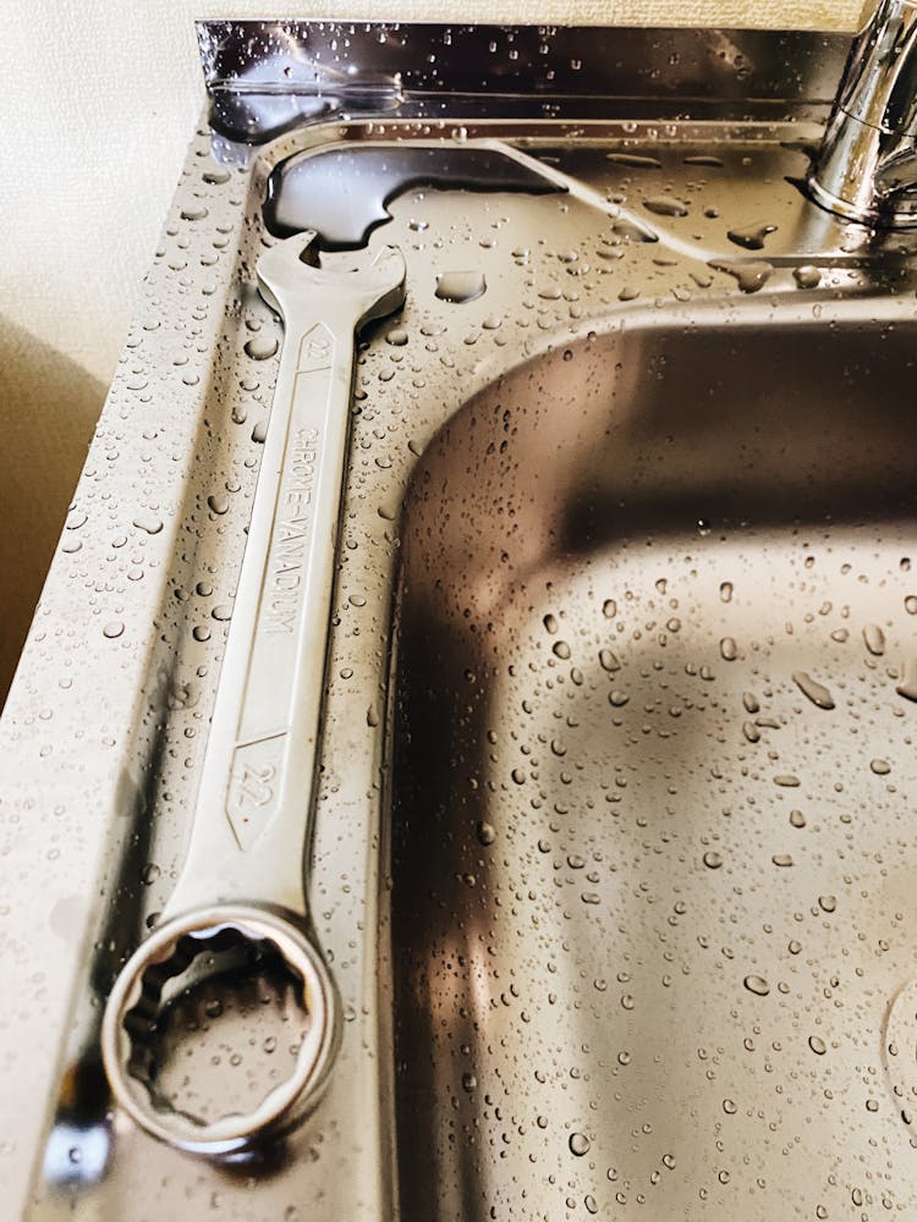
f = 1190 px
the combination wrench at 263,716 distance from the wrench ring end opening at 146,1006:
5.5 cm
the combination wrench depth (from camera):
22.2 cm
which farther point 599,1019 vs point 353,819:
point 599,1019
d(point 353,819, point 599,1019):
9.2 cm
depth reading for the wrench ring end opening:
19.2 cm
